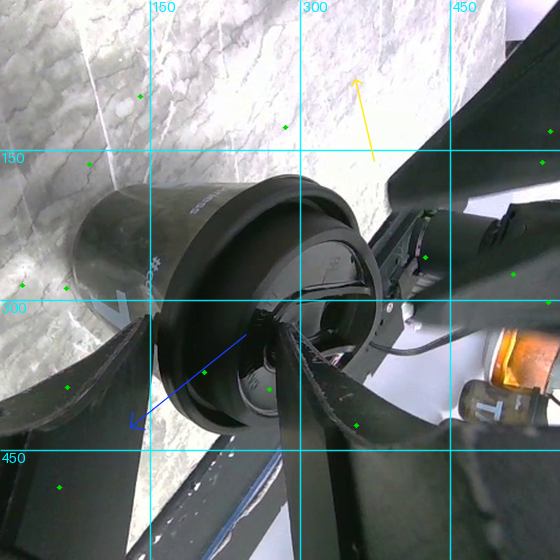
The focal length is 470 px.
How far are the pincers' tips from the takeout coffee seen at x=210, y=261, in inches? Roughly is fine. 1 in
